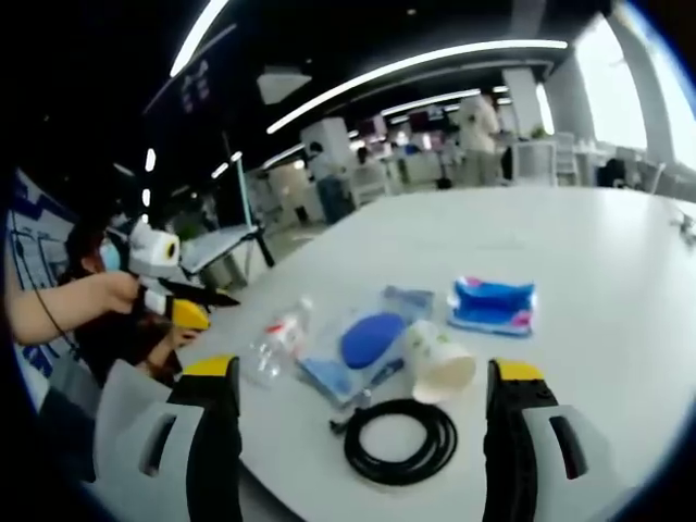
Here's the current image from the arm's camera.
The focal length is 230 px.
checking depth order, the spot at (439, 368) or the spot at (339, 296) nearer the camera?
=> the spot at (439, 368)
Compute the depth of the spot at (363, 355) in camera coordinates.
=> Roughly 297 mm.
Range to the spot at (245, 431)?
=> The camera is 217 mm from the spot at (245, 431).
